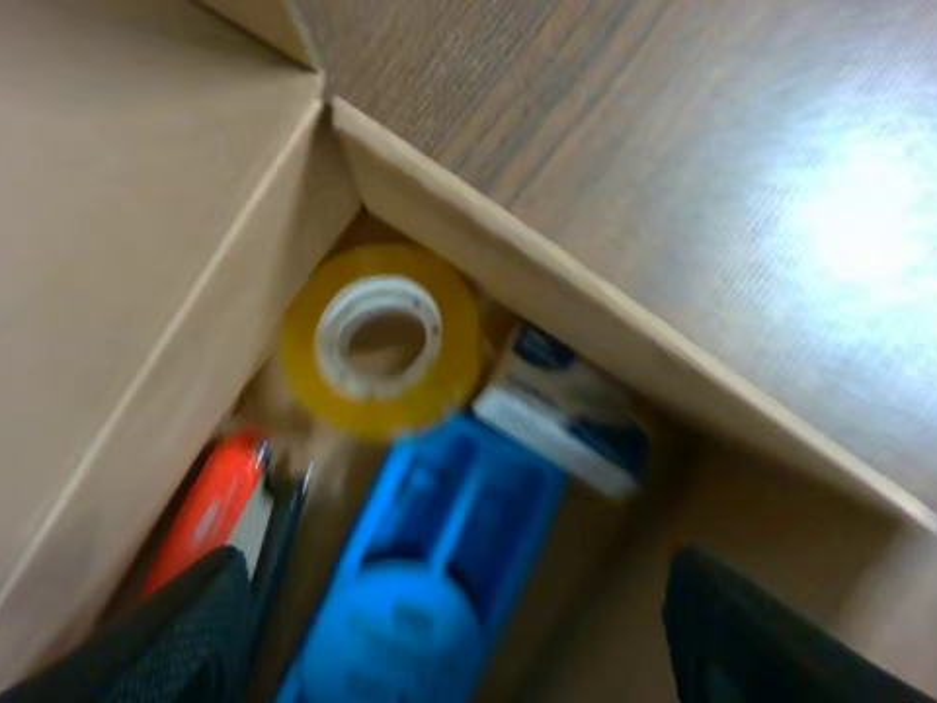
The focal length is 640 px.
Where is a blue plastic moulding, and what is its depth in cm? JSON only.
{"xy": [449, 536], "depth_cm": 19.0}
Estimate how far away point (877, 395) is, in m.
0.23
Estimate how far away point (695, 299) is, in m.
0.21
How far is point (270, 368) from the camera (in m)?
0.20
